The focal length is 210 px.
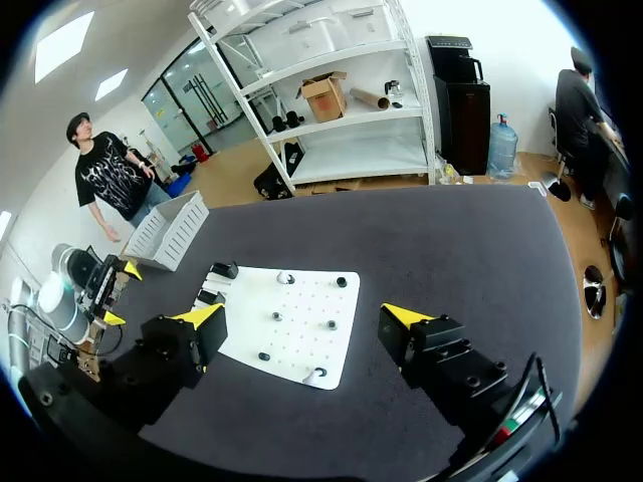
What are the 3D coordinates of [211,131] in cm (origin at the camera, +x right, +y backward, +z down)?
(-180.8, -331.4, -192.2)

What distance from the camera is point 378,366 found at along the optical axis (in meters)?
0.200

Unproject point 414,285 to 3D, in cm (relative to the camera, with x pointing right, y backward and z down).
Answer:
(13.6, -24.6, 6.6)

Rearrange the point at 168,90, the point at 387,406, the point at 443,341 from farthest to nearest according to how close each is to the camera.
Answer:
the point at 168,90 → the point at 387,406 → the point at 443,341

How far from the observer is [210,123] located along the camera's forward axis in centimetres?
319.1

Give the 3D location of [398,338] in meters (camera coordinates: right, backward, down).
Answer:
(0.039, -0.079, 0.046)

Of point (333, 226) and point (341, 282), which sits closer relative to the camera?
point (341, 282)

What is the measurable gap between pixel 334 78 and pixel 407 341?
4.410ft

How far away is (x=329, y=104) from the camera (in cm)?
109.6

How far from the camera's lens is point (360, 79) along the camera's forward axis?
1.244 m

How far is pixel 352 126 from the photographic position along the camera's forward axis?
5.407ft

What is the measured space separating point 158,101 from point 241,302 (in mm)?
4539

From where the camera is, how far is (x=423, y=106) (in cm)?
91.8

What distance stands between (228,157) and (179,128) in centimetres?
140.1

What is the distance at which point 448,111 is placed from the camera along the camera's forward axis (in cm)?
97.8

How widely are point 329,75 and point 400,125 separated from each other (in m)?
0.729

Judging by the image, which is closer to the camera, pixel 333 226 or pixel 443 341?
pixel 443 341

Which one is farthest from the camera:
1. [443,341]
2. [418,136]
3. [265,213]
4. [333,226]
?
[418,136]

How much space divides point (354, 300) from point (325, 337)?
61 millimetres

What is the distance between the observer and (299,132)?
131.6 cm

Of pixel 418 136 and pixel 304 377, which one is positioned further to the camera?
pixel 418 136

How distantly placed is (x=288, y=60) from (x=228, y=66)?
204.5 cm

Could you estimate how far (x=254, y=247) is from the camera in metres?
0.411
